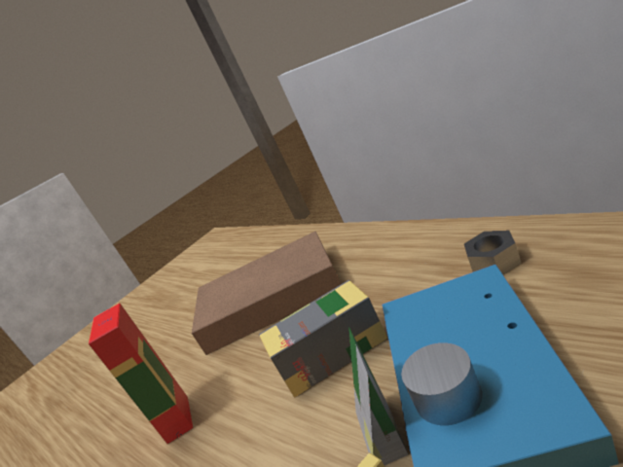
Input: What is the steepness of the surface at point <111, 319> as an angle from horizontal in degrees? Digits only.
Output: 0
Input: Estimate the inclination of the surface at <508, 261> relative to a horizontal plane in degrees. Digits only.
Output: 90
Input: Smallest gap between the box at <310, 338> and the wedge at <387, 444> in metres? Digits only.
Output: 0.048
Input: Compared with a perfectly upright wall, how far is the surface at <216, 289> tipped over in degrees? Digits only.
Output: 90
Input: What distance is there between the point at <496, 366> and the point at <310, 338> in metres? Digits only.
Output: 0.133
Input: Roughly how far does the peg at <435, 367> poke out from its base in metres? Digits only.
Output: 0.024
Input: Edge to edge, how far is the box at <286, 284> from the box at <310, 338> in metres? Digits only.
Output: 0.063
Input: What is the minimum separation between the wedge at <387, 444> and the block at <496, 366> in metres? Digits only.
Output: 0.006
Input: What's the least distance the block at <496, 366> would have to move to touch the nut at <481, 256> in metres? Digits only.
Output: 0.012
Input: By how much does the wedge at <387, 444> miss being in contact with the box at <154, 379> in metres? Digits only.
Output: 0.143
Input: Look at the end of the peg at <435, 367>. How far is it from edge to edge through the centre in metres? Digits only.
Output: 0.039
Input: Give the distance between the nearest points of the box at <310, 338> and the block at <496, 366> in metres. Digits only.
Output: 0.004
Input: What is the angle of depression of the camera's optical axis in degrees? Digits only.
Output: 22
